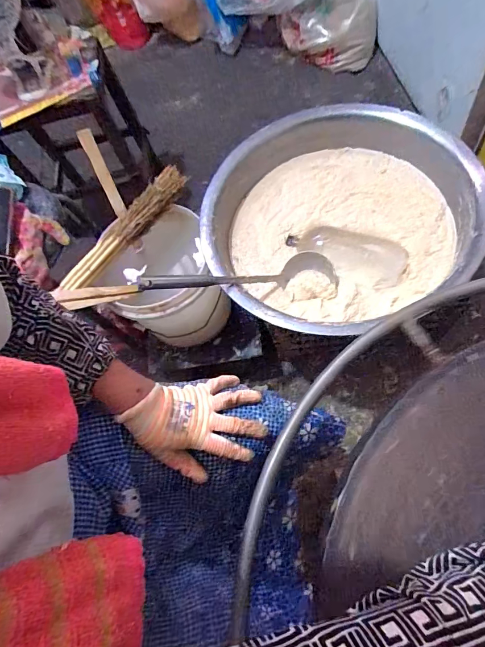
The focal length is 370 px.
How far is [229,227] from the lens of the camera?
852mm

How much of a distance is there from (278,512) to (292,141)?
76.9 cm

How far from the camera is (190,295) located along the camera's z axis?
71.9 cm

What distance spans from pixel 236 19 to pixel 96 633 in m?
1.850

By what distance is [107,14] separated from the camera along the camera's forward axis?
1.782 m

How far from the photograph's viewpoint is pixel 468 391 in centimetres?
37.9

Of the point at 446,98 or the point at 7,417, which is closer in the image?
the point at 7,417

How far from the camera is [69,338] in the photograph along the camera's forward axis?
1.405 ft

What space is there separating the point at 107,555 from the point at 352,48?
1.709 m

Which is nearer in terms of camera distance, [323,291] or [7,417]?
[7,417]

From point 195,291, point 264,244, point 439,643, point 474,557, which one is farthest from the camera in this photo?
point 264,244

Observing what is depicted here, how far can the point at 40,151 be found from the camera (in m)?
1.359

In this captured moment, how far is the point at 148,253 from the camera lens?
827 millimetres

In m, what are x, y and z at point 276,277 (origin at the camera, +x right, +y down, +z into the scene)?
(0.072, -0.090, 0.743)

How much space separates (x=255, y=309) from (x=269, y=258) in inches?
6.78

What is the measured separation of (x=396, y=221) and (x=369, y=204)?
69mm

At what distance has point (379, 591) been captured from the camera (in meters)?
0.252

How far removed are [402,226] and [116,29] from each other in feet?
5.998

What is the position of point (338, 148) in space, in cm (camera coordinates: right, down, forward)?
(22.4, -39.8, 85.4)

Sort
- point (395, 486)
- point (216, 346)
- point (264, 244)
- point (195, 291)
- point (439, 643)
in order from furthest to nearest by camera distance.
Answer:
point (216, 346)
point (264, 244)
point (195, 291)
point (395, 486)
point (439, 643)

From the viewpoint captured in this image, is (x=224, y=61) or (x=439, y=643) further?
(x=224, y=61)

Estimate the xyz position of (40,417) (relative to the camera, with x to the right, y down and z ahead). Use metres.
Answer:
(-0.131, 0.063, 0.248)

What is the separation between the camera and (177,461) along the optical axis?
457mm
